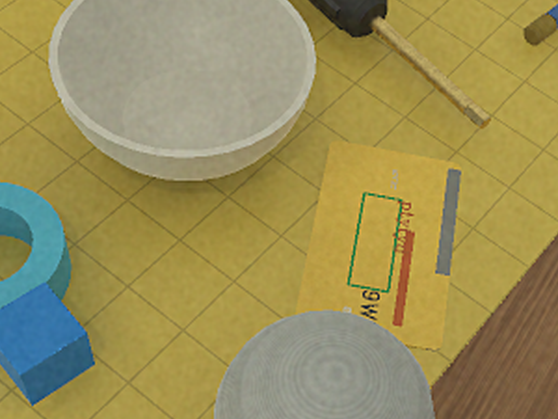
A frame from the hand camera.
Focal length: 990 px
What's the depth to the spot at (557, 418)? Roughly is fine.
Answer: 34 cm.
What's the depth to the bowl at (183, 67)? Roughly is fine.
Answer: 41 cm.
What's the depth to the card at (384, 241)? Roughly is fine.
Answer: 37 cm.
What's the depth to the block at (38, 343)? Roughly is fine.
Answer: 32 cm.
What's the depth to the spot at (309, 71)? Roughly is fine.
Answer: 37 cm.
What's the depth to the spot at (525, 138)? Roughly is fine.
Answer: 41 cm.
